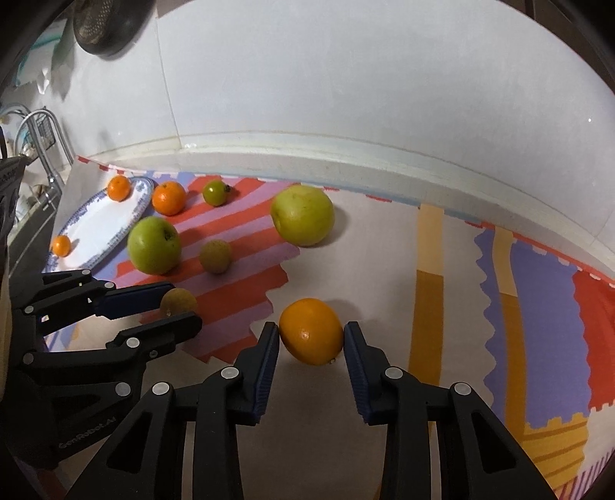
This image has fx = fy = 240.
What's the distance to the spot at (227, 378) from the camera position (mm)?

roughly 73 millimetres

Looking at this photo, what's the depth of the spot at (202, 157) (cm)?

roughly 26 centimetres

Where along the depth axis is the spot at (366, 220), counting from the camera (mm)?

roughly 212 millimetres

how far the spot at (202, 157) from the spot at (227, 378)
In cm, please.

roughly 28 centimetres

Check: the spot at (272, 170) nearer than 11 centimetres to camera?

no

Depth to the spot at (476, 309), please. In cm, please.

roughly 16 centimetres

